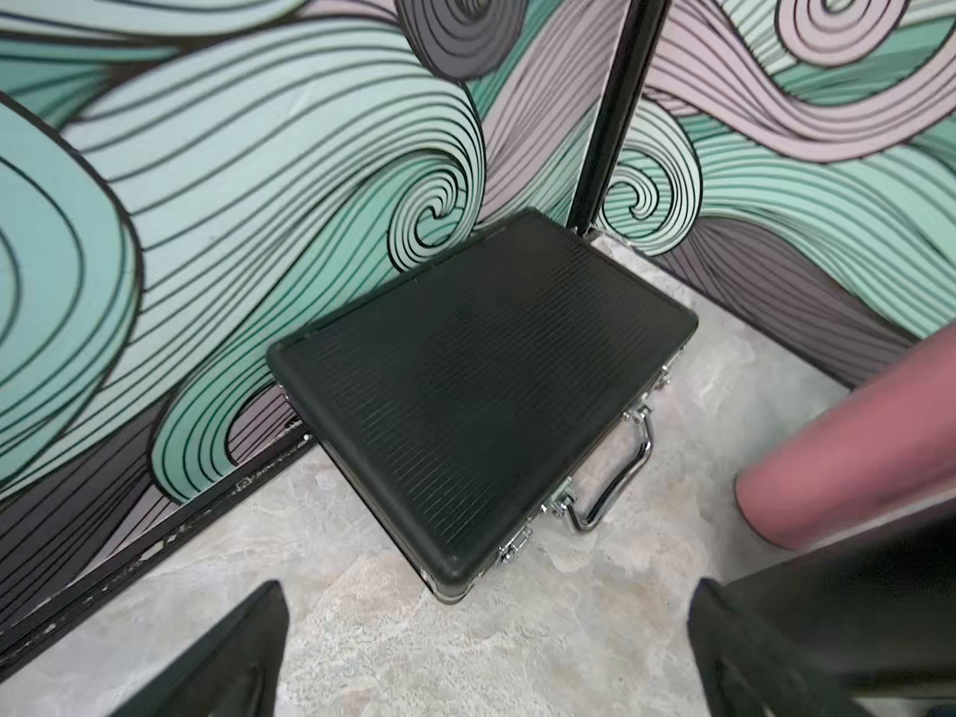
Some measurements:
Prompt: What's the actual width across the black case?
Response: 20.0 cm

